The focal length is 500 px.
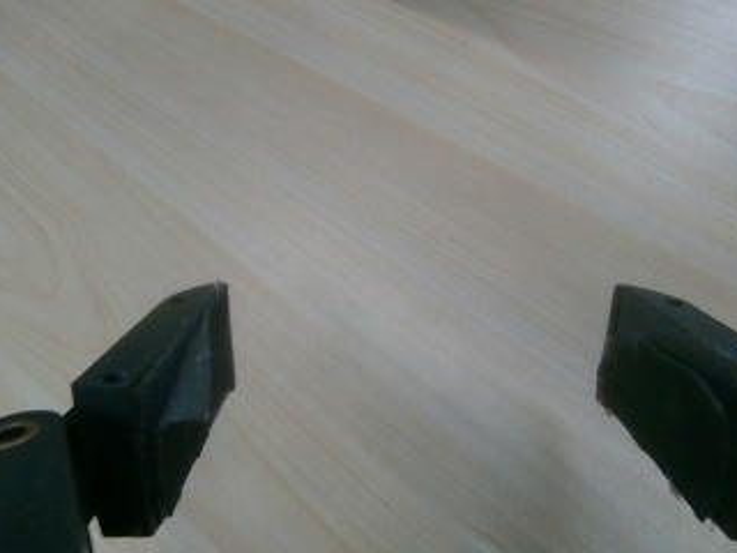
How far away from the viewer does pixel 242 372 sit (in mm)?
147

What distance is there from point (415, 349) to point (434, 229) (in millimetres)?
41

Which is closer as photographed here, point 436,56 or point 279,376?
point 279,376

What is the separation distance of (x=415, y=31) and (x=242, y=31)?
0.259 ft

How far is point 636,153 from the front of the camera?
0.17 metres

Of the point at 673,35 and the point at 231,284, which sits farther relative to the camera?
the point at 673,35

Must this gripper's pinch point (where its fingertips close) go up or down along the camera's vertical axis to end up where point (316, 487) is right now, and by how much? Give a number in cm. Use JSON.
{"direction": "down", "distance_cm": 4.8}

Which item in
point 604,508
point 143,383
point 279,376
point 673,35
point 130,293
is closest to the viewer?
point 143,383

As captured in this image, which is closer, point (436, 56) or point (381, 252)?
point (381, 252)

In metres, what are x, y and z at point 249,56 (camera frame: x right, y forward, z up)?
(-0.052, 0.217, 0.096)

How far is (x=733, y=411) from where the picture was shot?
6.7cm

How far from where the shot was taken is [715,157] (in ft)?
0.54

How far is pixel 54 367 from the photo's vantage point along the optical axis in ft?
0.51

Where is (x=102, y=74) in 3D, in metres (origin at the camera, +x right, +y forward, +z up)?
(-0.120, 0.224, 0.091)

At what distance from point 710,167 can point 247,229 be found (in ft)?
0.51

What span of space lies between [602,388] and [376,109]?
5.35 inches

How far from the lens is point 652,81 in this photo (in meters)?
0.18

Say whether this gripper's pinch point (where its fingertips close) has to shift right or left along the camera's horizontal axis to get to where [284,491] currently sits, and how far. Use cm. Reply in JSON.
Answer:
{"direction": "left", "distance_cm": 3.1}

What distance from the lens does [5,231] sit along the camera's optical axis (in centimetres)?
18.6

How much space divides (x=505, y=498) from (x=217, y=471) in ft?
0.25

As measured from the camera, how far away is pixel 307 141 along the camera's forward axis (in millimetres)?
188

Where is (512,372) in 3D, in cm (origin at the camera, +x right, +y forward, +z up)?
(3.9, 13.7, -2.6)

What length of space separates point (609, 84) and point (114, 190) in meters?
0.19

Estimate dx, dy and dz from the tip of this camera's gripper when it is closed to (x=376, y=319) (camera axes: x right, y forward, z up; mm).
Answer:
(-7, 38, -6)

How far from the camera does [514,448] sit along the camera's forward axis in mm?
128

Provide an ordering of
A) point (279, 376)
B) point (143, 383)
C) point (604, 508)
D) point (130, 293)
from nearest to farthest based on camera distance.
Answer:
point (143, 383) < point (604, 508) < point (279, 376) < point (130, 293)

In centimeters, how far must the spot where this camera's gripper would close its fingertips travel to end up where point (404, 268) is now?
4.6
